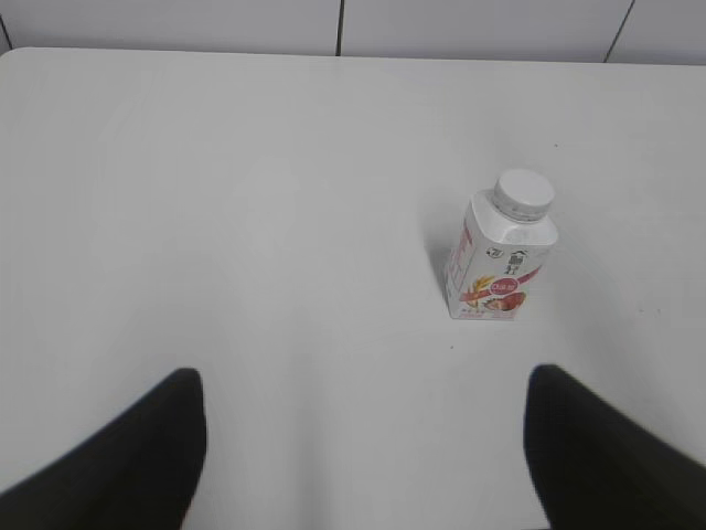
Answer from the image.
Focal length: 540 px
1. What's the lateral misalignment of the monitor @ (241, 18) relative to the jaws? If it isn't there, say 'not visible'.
not visible
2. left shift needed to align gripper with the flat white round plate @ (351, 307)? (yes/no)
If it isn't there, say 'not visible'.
not visible
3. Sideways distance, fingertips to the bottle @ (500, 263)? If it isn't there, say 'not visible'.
9.3 cm to the right.
